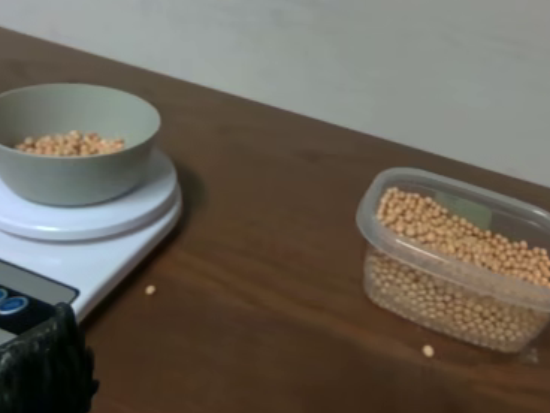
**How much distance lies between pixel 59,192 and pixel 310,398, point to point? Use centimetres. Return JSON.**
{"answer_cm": 20.1}

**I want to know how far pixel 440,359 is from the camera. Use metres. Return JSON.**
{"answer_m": 0.322}

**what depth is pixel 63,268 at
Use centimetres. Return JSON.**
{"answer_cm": 31.7}

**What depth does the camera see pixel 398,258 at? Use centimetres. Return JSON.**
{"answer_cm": 30.3}

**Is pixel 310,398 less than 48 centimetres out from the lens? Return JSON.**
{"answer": true}

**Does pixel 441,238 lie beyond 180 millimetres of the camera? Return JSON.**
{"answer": true}

